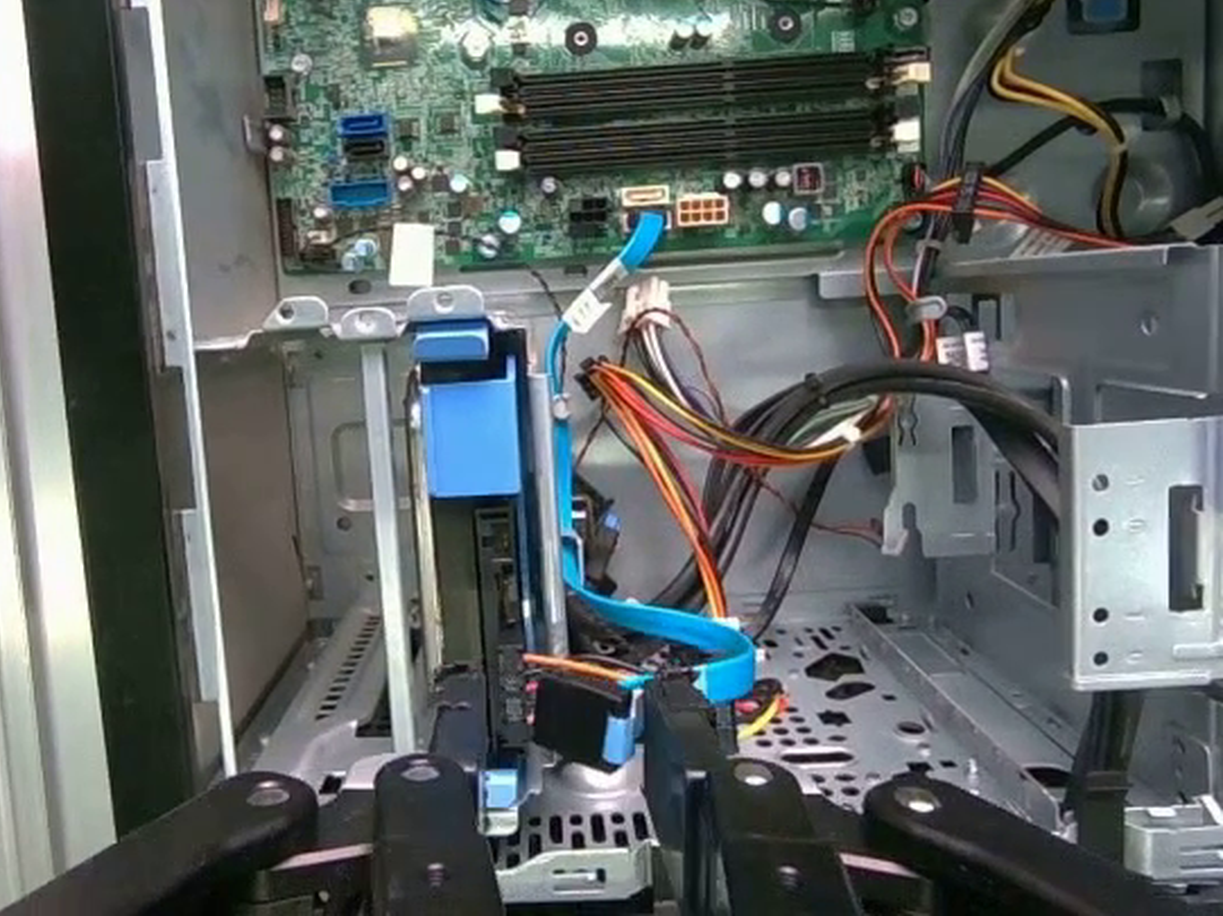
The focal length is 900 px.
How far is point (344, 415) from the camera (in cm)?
37.1
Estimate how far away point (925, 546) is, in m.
0.31
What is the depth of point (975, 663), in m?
0.31
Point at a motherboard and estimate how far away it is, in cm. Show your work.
Position in the image: (527, 44)
Endpoints: (261, 55), (923, 55)
Span in the image = 923 − 261 = 662 px
Real span ≈ 24.6 cm
Distance from the camera = focal length × real span / span in the image = 900 × 24.6 / 662 = 33.4 cm
